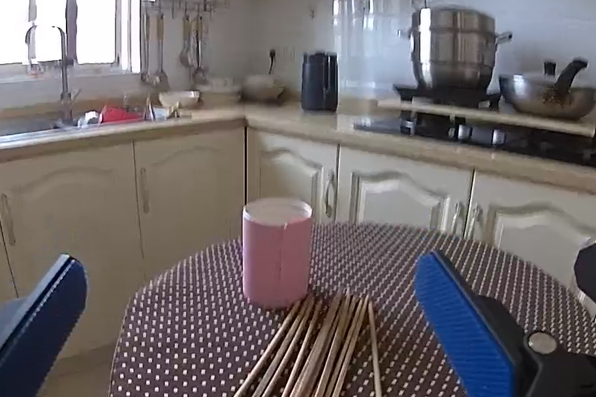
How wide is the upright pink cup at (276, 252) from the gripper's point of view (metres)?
Approx. 0.081 metres
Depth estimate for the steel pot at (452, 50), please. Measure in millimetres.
Approx. 1054 millimetres
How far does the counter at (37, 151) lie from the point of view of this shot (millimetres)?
Approx. 973 millimetres
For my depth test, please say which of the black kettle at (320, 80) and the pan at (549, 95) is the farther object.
The black kettle
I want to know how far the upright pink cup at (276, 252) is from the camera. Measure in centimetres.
Approx. 43.8 centimetres
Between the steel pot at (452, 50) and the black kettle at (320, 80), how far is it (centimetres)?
Approx. 56.2 centimetres
